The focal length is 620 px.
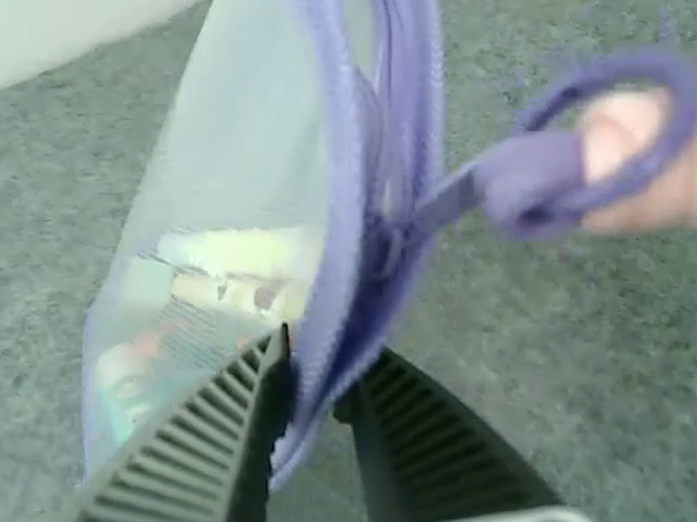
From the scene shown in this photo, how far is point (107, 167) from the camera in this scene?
347 millimetres

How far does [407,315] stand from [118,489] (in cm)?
21.6

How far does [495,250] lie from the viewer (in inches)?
12.27

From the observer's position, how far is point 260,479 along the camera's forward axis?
0.097 metres

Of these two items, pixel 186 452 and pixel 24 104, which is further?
pixel 24 104

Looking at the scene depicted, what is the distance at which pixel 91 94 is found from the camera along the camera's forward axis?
1.257 ft

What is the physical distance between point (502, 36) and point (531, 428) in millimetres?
268

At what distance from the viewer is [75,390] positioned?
0.890ft

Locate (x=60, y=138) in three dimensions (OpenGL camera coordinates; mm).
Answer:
(-167, 71, -361)

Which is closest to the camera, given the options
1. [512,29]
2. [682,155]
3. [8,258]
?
[682,155]

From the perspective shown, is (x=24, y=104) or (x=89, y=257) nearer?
(x=89, y=257)

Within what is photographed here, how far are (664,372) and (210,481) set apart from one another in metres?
0.246

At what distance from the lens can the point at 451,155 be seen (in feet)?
1.149

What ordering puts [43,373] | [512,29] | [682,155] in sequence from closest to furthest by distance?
[682,155] → [43,373] → [512,29]

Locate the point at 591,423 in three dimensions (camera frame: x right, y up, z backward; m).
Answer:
(0.100, -0.067, -0.261)

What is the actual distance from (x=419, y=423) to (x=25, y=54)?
388 millimetres

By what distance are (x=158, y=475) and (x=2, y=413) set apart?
0.219 m

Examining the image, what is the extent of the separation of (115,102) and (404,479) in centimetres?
35.1

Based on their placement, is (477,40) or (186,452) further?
(477,40)

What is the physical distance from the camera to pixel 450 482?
8.5cm

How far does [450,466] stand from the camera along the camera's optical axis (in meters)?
0.089

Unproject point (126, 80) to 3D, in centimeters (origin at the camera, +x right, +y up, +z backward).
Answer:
(-14.0, 11.4, -39.1)

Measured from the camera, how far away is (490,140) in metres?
0.356
